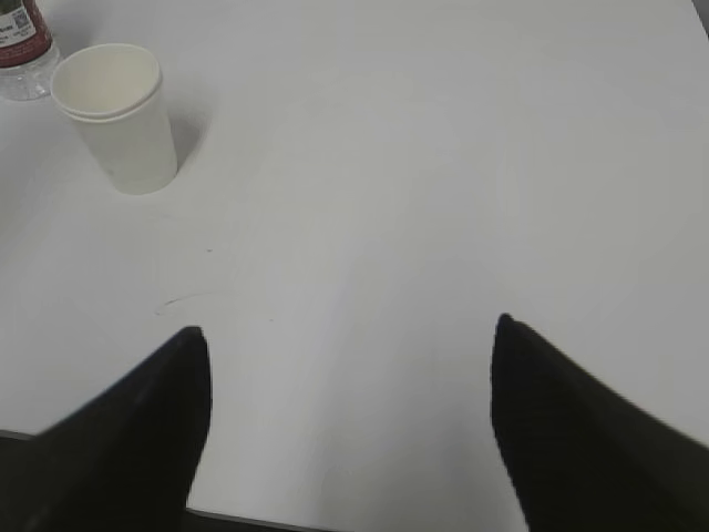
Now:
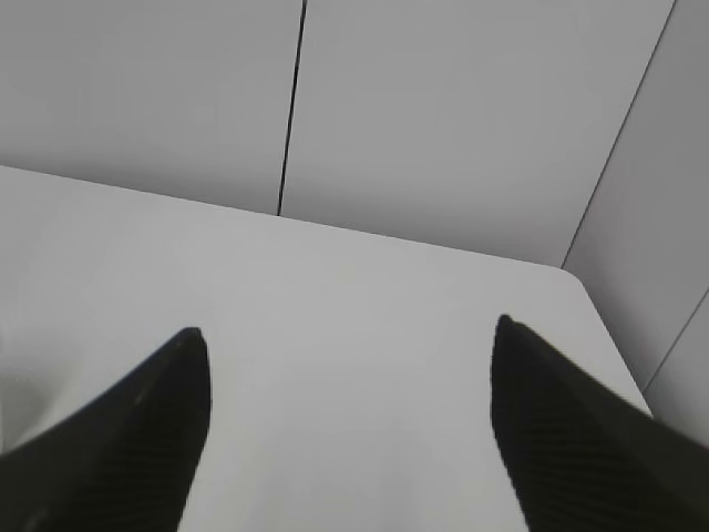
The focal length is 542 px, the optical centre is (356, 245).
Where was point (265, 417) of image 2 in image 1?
[372, 135]
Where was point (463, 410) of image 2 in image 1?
[546, 125]
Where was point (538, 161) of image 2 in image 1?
out of view
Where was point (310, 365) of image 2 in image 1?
[407, 94]
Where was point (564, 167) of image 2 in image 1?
out of view
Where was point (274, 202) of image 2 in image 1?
out of view
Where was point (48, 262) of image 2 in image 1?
[170, 18]
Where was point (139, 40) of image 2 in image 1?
out of view
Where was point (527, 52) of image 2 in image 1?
out of view
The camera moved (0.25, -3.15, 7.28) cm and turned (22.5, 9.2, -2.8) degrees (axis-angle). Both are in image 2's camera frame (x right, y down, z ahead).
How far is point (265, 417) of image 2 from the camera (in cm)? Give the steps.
In image 1: (372, 135)
Lens distortion: small
Without the rotation = (372, 135) rotated by (-22.5, -9.2, 2.8) degrees = (284, 350)
Disparity in y = 350 − 417 = -67 px
Pixels from centre = 350 − 245 = 105 px
Depth = (focal length × move down − pixels from centre × move ahead) / disparity = (542 × (-3.15) − 105 × 7.28) / (-67) = (-1707.3 − 764.4) / (-67) = -2471.7 / (-67) = 36.9 cm
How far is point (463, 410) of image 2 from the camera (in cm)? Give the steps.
In image 1: (546, 125)
Lens distortion: small
Without the rotation = (546, 125) rotated by (-22.5, -9.2, 2.8) degrees = (451, 349)
Disparity in y = 349 − 410 = -61 px
Pixels from centre = 349 − 245 = 104 px
Depth = (focal length × move down − pixels from centre × move ahead) / disparity = (542 × (-3.15) − 104 × 7.28) / (-61) = (-1707.3 − 757.12) / (-61) = -2464.42 / (-61) = 40.4 cm
